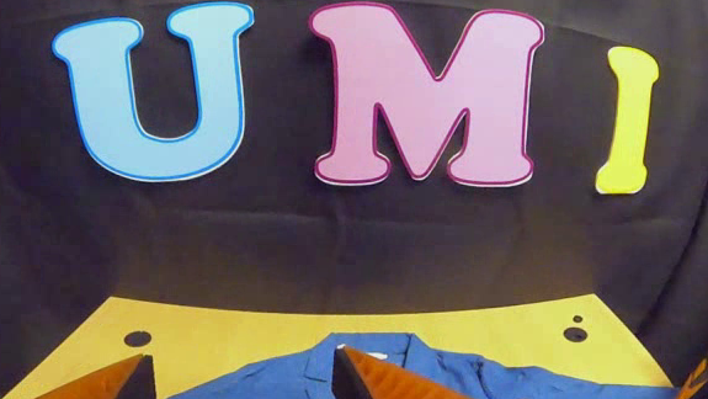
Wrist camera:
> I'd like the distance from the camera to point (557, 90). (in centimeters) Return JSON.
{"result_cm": 57.0}
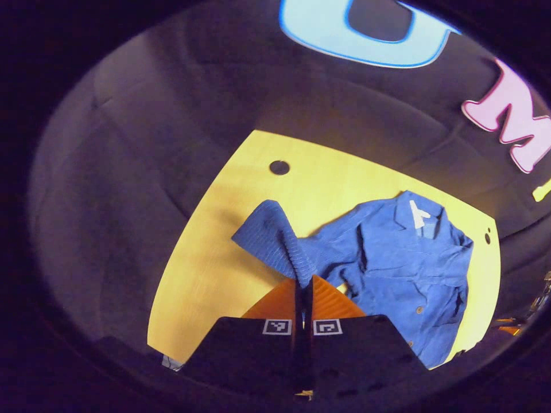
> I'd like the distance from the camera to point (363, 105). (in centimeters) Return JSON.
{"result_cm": 29.0}
